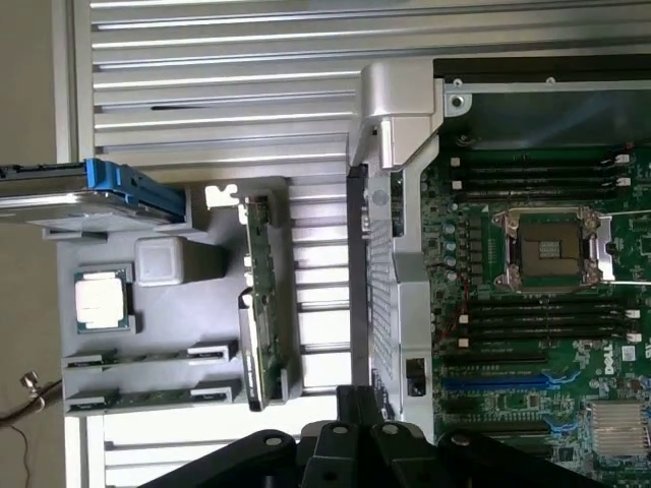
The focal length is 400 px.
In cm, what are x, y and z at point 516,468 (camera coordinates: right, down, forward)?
(4.4, 5.0, 9.0)

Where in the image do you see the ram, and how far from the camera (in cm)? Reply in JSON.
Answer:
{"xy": [148, 357], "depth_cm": 36.0}

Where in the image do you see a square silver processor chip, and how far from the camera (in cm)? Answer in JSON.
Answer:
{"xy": [103, 302], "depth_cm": 35.6}

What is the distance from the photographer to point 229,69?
0.387 metres

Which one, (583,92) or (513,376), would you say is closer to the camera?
(583,92)

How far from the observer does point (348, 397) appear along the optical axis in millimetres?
142

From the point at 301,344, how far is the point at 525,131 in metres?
0.262

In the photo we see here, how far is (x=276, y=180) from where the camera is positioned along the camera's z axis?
0.379m

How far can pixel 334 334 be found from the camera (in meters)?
0.375

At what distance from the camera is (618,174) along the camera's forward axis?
350 mm

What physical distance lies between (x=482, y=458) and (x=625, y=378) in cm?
35.3

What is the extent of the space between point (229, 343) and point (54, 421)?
1.198m

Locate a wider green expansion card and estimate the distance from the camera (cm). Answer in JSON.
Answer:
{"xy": [262, 306], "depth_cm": 30.5}

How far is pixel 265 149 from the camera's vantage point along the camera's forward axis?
1.256 feet

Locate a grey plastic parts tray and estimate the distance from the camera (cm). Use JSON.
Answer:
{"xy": [219, 316], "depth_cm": 36.9}

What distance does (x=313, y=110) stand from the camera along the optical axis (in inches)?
15.11

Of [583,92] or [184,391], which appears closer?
[583,92]

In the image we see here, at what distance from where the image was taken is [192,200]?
0.367 m

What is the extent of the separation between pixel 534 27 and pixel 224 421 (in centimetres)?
47.5

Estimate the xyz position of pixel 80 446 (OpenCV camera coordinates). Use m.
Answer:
(-0.228, 0.186, 0.371)
